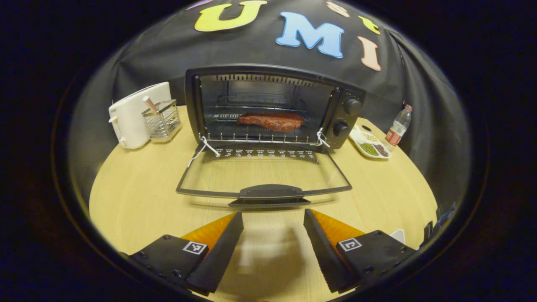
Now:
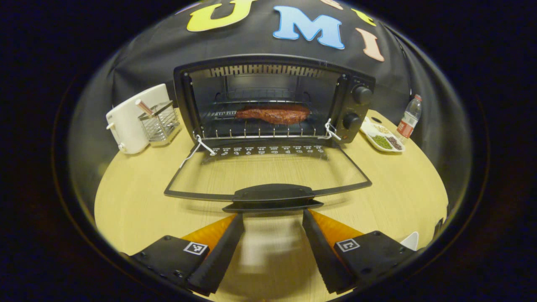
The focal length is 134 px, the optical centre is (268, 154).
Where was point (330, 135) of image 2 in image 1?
[321, 142]
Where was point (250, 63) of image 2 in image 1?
[254, 73]
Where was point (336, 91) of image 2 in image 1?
[329, 102]
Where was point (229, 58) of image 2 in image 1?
[236, 67]
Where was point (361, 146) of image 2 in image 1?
[349, 152]
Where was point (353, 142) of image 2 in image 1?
[342, 148]
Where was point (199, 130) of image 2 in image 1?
[203, 131]
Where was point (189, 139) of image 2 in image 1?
[191, 139]
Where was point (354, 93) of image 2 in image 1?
[345, 104]
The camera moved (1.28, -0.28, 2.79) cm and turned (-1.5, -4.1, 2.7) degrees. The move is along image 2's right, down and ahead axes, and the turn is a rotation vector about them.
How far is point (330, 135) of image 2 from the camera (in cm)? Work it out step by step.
In image 1: (321, 142)
Lens distortion: too large to triangulate
Depth ≈ 24.8 cm
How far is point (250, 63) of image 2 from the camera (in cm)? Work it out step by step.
In image 1: (254, 73)
Lens distortion: too large to triangulate
Depth ≈ 15.0 cm
